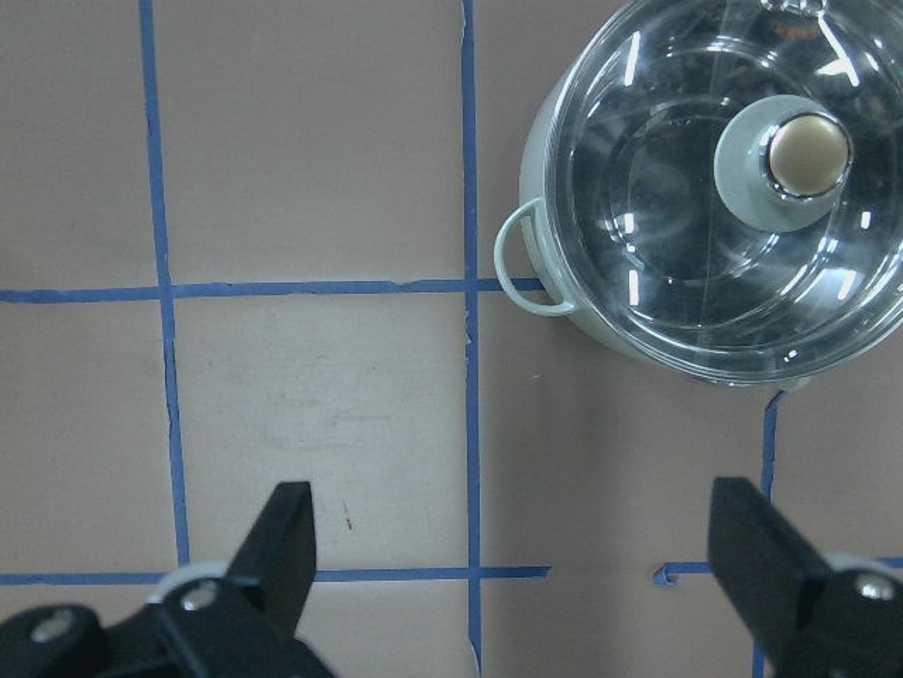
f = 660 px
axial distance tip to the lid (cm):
21
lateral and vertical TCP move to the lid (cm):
12 right, then 9 up
